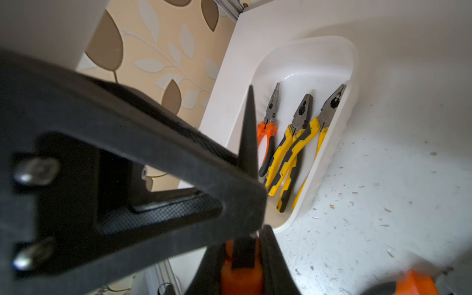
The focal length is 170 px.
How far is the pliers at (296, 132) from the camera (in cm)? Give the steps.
Actual span ~ 15.1 cm
Opposite edges: (274, 194), (310, 94)
Span in pixels = sqrt((310 - 274)**2 + (194 - 94)**2) = 106 px
Depth = focal length * actual span / span in pixels = 170 * 15.1 / 106 = 24.2 cm
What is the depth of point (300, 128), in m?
0.25
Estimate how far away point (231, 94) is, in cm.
42.0
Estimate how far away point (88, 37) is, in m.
0.08
